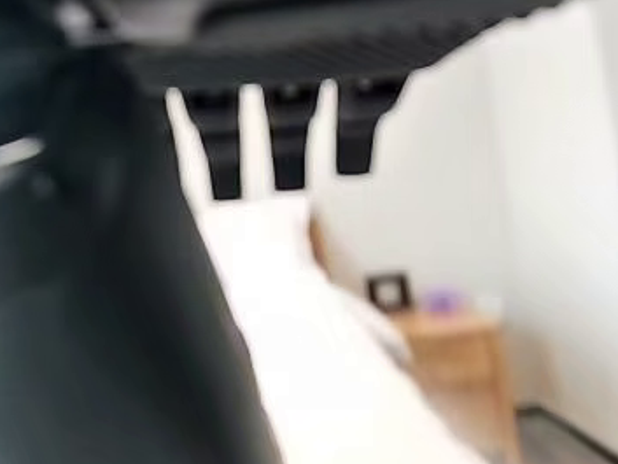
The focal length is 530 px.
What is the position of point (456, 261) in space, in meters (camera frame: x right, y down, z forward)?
(0.472, 0.091, 1.741)

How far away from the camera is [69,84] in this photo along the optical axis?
0.06m

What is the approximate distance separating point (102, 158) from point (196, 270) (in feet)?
0.07

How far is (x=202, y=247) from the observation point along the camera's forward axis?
0.266 ft

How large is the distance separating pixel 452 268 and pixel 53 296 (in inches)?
68.94

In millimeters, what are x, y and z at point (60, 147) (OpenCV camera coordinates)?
(-30, -10, 61)

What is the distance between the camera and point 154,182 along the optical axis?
0.07m

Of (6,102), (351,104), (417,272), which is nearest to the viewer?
(6,102)

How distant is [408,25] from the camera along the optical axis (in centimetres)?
6.7

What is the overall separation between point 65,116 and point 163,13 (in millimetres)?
17

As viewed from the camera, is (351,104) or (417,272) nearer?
(351,104)

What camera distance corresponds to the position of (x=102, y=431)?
2.87 inches

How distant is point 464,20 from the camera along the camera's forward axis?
0.221ft

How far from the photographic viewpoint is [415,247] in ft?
5.69

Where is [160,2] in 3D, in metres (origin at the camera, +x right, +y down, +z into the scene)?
(-0.018, -0.027, 0.060)

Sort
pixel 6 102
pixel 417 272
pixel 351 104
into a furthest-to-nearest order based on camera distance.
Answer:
1. pixel 417 272
2. pixel 351 104
3. pixel 6 102

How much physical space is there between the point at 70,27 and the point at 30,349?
1.55 inches

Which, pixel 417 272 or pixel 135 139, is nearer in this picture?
pixel 135 139

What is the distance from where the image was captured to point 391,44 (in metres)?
0.07

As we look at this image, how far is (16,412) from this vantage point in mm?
69

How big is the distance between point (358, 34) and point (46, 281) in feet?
0.16
